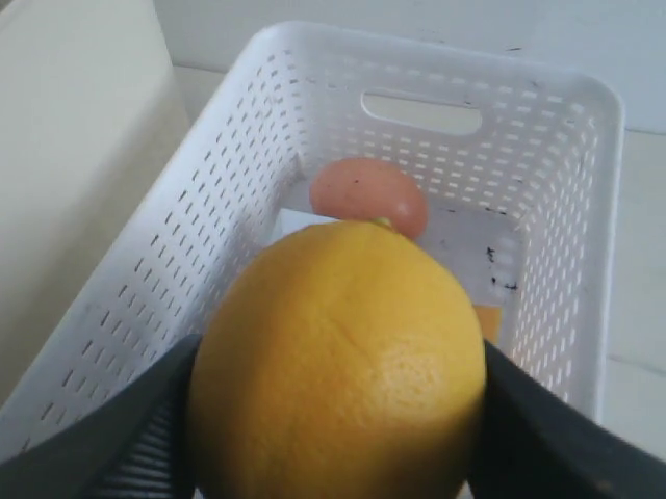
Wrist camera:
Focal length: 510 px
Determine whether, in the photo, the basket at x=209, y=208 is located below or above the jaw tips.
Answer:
Above.
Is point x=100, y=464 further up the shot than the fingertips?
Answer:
No.
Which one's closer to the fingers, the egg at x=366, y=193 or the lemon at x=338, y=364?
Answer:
The lemon.
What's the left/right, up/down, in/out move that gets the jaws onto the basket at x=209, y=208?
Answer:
1.9 inches to the left, 0.4 inches up and 3.7 inches forward.
